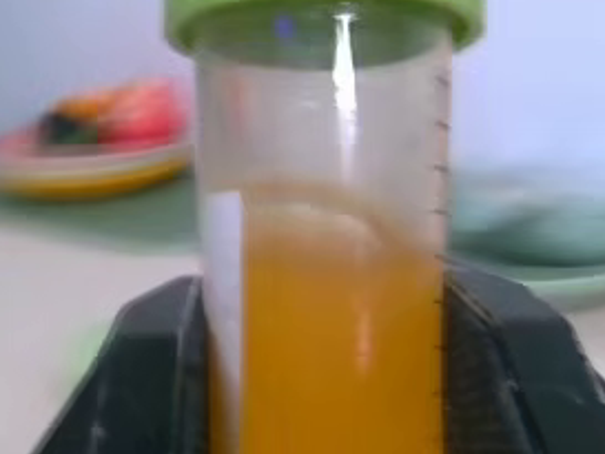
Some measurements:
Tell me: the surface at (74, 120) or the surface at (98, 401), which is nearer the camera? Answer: surface at (98, 401)
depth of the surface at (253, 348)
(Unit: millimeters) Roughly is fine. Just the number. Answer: 82
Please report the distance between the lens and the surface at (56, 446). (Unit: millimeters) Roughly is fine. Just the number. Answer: 66
